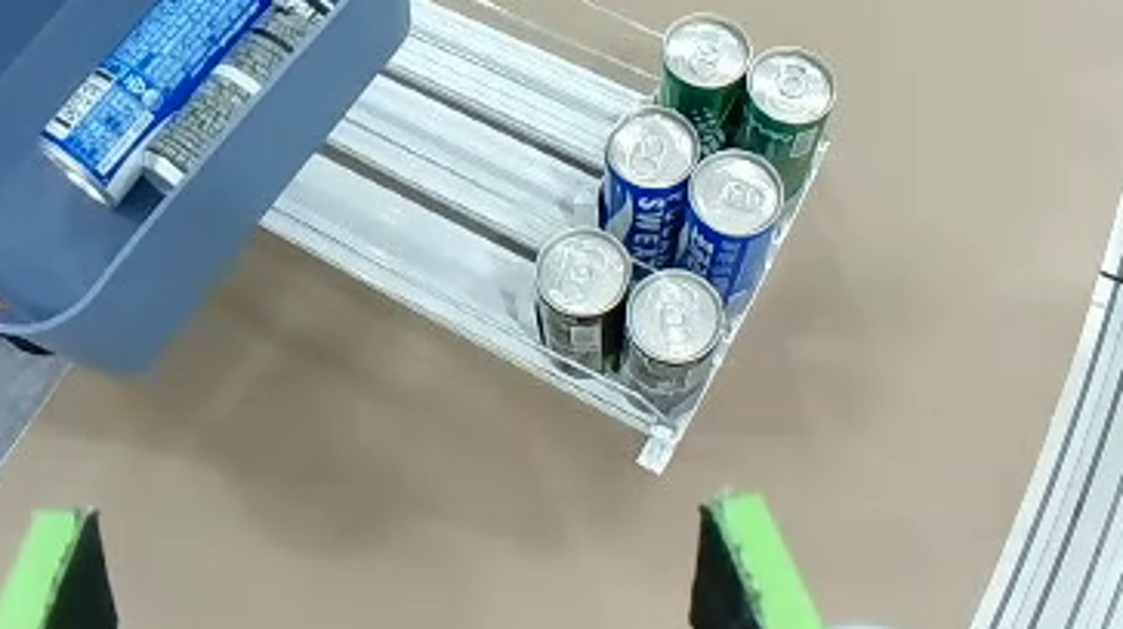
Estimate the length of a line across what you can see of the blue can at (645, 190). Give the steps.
True size ≈ 4.6 cm
Endpoints: (602, 180), (683, 199)
Size in the image = sqrt((683 - 602)^2 + (199 - 180)^2) = 83 px
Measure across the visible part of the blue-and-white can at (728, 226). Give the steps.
True size ≈ 4.9 cm
Endpoints: (686, 220), (775, 234)
Size in the image = sqrt((775 - 686)^2 + (234 - 220)^2) = 90 px
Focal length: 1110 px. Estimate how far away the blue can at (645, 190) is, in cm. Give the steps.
Depth = focal length * true size / size in the image = 1110 * 4.6 / 83 = 61.5 cm
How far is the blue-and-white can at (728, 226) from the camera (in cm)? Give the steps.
Depth = focal length * true size / size in the image = 1110 * 4.9 / 90 = 60.4 cm
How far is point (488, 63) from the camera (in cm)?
80.0
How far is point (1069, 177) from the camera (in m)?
0.70
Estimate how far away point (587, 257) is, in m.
0.59
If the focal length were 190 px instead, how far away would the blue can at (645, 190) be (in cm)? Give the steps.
Depth = focal length * true size / size in the image = 190 * 4.6 / 83 = 10.5 cm
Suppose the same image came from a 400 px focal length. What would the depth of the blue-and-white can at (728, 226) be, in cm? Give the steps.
Depth = focal length * true size / size in the image = 400 * 4.9 / 90 = 21.8 cm
